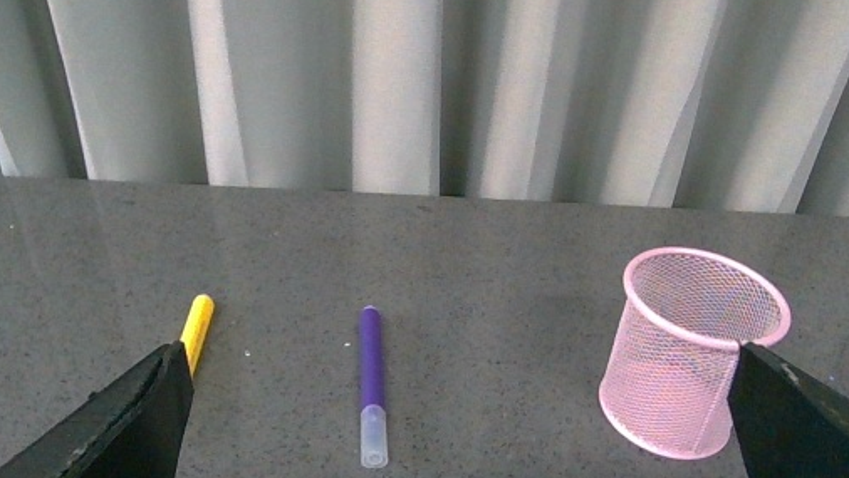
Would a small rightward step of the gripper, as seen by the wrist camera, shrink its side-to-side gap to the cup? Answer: Yes
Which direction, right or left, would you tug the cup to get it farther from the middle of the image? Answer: Right
